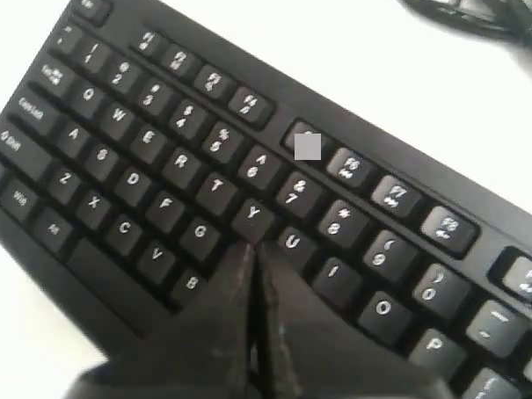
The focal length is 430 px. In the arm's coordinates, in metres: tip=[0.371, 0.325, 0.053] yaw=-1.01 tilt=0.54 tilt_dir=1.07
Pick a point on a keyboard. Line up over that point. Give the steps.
Keyboard: at (140, 150)
Where the gripper would land: (285, 276)
Gap right in the picture ≈ -0.066 m
Gap up in the picture ≈ 0.051 m
Picture right, in the arm's axes = (cos(yaw), sin(yaw)) = (cos(-1.01), sin(-1.01)) = (0.532, -0.847)
Picture up, in the arm's axes = (-sin(yaw), cos(yaw)) = (0.847, 0.532)
Move = gap right * picture right + gap up * picture up = -0.066 * (0.532, -0.847) + 0.051 * (0.847, 0.532) = (0.008, 0.083) m
New position = tip + move = (0.371, 0.325) + (0.008, 0.083) = (0.379, 0.408) m
Length of the move = sqrt(0.008^2 + 0.083^2) = 0.083 m
Lined up already (within 0.02 m)? 0.083 >= 0.02, so no
